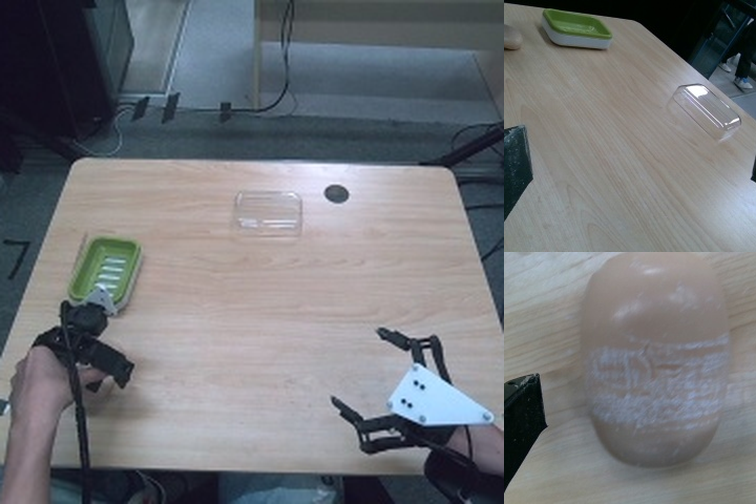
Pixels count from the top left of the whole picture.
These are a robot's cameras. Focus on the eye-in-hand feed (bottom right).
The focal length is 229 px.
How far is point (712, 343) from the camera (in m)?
0.07
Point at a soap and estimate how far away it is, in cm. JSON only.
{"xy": [656, 357], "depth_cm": 7.3}
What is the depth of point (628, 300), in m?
0.07
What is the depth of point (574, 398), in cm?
11.3
